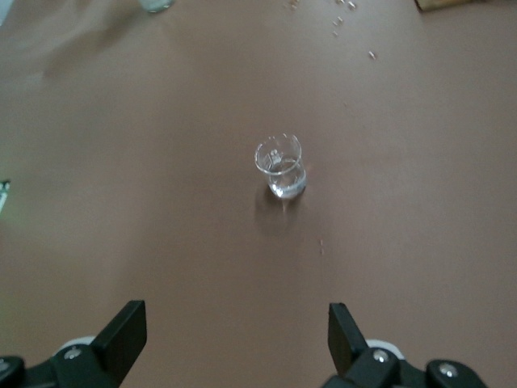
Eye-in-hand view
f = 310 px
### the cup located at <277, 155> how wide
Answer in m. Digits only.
0.049

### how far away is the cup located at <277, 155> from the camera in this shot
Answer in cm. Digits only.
38.8

